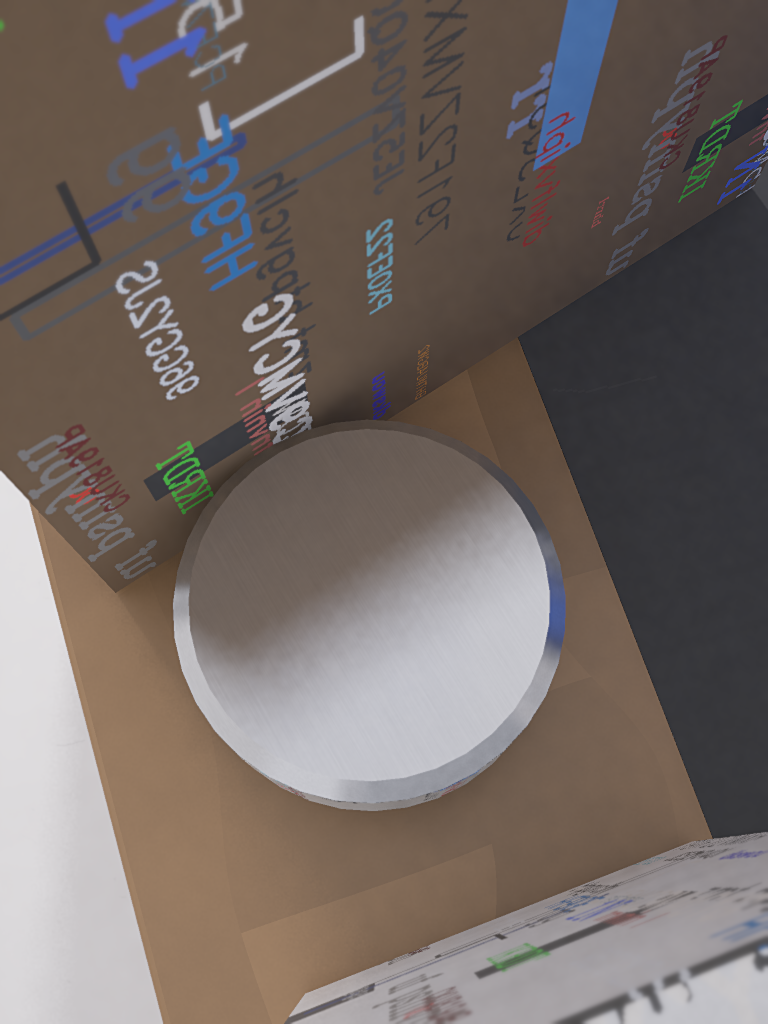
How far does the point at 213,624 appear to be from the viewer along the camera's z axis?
232 millimetres

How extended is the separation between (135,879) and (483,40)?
18.9 cm

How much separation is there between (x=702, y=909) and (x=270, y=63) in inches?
4.72

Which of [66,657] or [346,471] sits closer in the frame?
[346,471]

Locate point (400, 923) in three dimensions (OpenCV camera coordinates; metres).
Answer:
(0.004, 0.092, 0.245)

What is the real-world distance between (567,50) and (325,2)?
0.061 meters

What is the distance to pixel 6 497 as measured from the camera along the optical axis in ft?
3.267

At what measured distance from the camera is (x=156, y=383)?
7.71 inches

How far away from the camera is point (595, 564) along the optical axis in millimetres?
272

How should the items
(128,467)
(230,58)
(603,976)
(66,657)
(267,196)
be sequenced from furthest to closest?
(66,657), (128,467), (267,196), (230,58), (603,976)

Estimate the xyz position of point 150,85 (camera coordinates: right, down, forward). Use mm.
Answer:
(-29, -52, 135)

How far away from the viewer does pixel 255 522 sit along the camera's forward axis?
23.9 centimetres

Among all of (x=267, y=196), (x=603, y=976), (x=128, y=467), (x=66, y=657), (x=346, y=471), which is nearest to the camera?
(x=603, y=976)

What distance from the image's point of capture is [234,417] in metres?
0.227

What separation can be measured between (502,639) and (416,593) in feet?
0.067

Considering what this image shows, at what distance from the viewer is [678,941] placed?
11.4cm

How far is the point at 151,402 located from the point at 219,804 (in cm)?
10.3

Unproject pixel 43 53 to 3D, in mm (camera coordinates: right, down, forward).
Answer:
(-38, -51, 121)

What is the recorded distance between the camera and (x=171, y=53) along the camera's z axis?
0.434ft

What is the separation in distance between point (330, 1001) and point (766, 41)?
0.211m

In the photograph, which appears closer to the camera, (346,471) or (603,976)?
(603,976)

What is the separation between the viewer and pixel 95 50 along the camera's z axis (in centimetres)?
12.5
